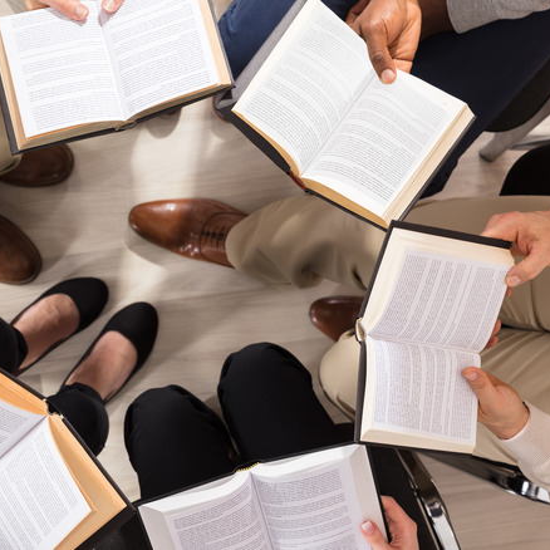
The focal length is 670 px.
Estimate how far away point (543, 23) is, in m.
0.921
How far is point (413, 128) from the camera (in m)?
0.849
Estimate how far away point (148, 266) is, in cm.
133.9
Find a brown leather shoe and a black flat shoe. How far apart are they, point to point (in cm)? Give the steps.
Brown leather shoe: pixel (187, 226), depth ≈ 129.5 cm
Black flat shoe: pixel (133, 332), depth ≈ 125.9 cm
Gap across the image ≈ 22.4 cm
Depth gap = 129.5 - 125.9 = 3.6 cm
Distance = √(gap across the image² + depth gap²) = √(22.4² + 3.6²) = 22.7 cm
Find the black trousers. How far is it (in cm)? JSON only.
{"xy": [248, 413], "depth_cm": 103.6}
